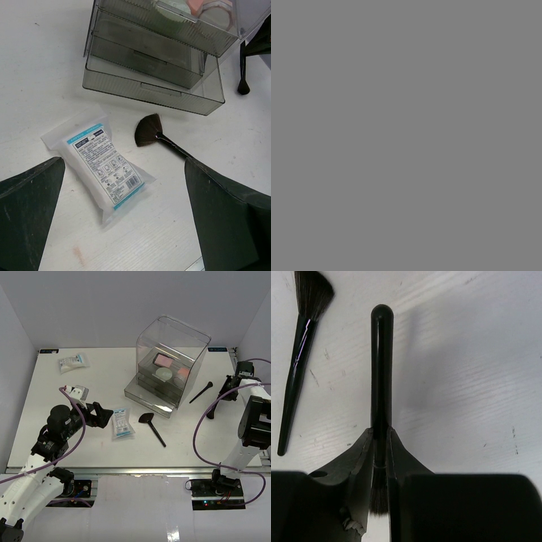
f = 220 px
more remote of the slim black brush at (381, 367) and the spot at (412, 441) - the spot at (412, 441)
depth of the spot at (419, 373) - 17.3 cm
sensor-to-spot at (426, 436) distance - 19.2 cm
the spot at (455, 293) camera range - 14.9 cm
